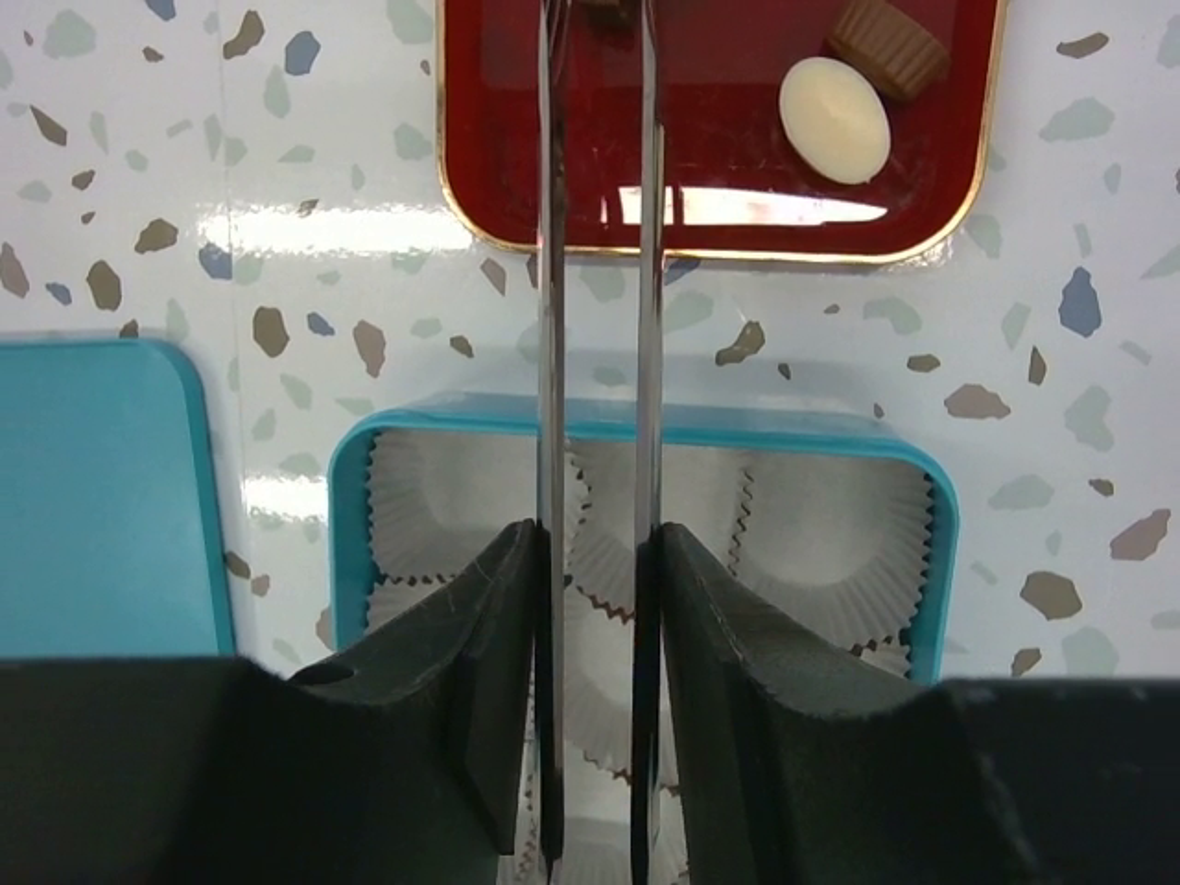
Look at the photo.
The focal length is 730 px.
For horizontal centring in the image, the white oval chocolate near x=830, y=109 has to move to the left.
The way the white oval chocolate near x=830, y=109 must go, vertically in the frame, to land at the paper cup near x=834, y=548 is down.
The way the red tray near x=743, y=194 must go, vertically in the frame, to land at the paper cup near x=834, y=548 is down.
